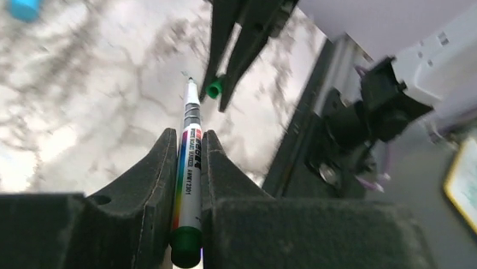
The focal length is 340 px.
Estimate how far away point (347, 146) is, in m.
0.498
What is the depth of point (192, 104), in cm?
17.4
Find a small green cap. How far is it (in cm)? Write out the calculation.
Position in the image: (185, 242)
Edge pixels: (185, 227), (185, 268)
Span in the image = 268 - 227 = 41 px
True span: about 1.1 cm
Distance from the camera = focal length * true span / span in the image = 340 * 1.1 / 41 = 9.1 cm
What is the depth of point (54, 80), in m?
0.322
